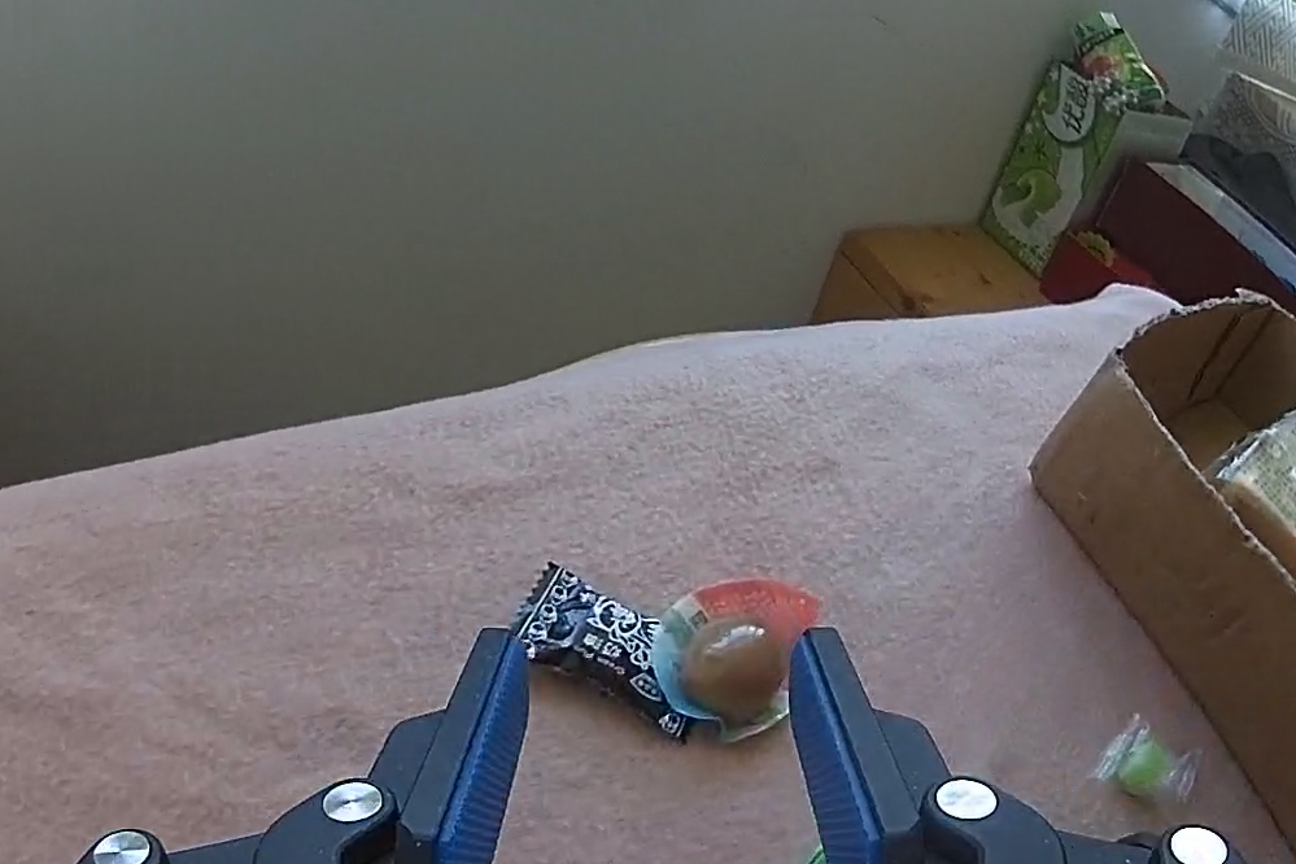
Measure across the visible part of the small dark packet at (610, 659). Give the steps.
Actual size ≈ 2.1 cm
Edges: (596, 687), (637, 612)
Apparent size = sqrt((637 - 596)^2 + (687 - 612)^2) = 85 px
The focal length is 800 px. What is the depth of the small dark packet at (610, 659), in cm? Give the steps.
Distance = focal length * actual size / apparent size = 800 * 2.1 / 85 = 19.8 cm
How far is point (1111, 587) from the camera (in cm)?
23.4
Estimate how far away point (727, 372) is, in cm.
26.9
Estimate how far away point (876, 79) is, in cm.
69.4
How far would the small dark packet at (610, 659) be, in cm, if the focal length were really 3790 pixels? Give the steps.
Distance = focal length * actual size / apparent size = 3790 * 2.1 / 85 = 93.6 cm
